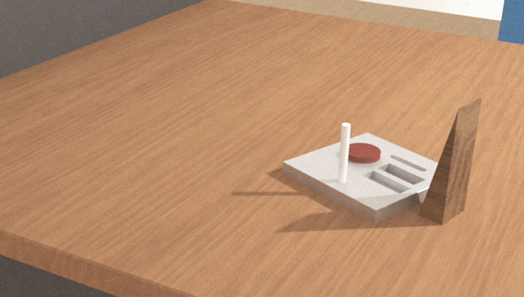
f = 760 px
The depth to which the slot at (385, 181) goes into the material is 0.7 cm.
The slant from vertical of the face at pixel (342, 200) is 0 degrees.
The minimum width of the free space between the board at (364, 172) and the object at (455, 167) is 1.0 cm.
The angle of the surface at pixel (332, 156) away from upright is 90 degrees.
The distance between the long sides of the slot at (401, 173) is 2.1 cm.
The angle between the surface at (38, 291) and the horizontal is 90 degrees.
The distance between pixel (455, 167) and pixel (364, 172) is 11.7 cm.
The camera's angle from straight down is 66 degrees.
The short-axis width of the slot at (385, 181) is 2.0 cm.
